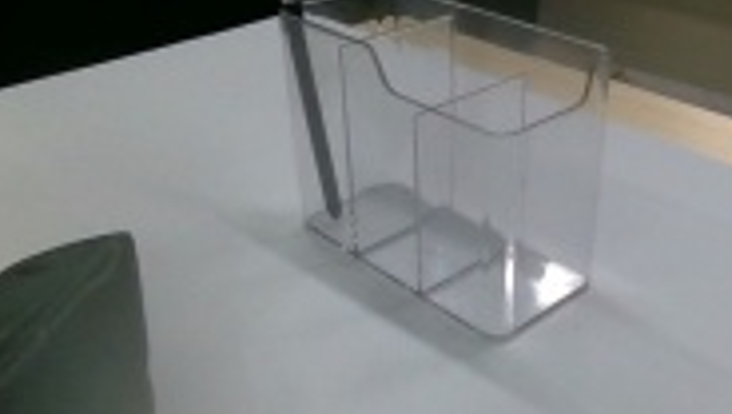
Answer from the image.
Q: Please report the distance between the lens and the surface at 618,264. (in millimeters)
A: 358 millimeters
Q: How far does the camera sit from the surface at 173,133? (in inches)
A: 20 inches
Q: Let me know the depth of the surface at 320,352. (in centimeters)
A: 32 centimeters
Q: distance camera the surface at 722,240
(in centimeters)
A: 37 centimeters
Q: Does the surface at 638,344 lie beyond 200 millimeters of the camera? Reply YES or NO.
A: YES
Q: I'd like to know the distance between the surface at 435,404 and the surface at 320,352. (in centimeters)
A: 5 centimeters
